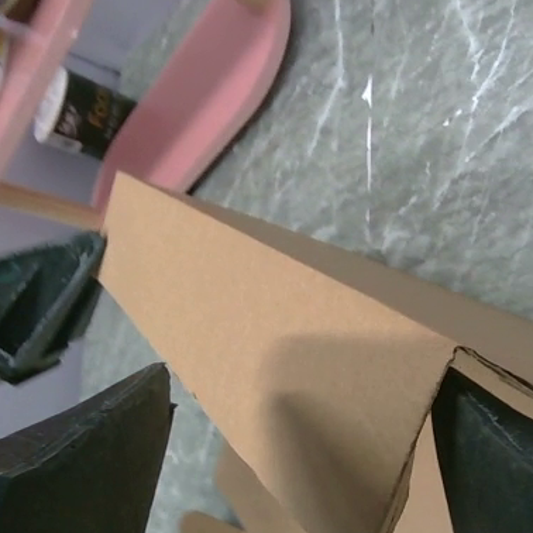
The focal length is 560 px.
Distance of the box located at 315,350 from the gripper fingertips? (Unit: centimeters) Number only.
1.2
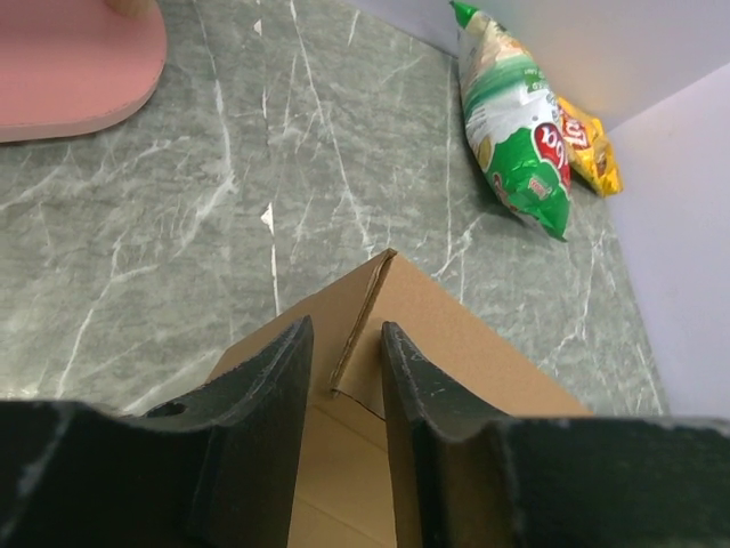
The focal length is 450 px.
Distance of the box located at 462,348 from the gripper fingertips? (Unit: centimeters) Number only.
5.2
